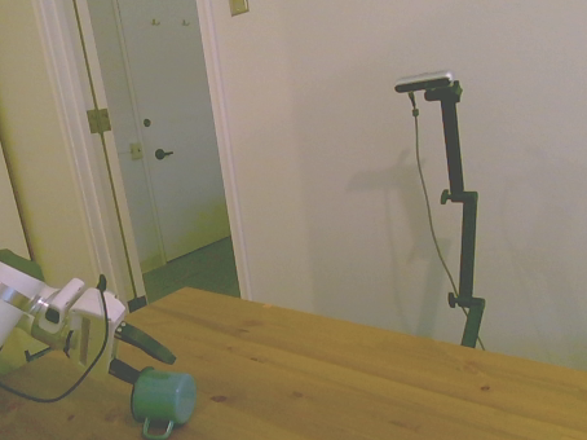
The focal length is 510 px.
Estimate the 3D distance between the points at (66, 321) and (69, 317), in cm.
1.3
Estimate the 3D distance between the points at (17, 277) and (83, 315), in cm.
10.9
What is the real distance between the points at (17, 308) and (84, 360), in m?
0.167
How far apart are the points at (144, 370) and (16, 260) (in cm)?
27.7
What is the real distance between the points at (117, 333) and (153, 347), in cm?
6.0
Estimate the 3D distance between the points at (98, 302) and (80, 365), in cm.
17.4
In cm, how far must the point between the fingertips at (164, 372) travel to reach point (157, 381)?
4.1
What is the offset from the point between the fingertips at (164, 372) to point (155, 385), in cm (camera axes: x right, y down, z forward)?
-1.9, 2.8, 2.3
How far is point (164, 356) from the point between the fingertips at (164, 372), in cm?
4.9
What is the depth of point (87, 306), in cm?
75.7
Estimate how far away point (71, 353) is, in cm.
85.6
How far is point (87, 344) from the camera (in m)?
0.822
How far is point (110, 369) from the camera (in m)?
0.858
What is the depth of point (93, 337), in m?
0.800
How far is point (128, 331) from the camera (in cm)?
78.9
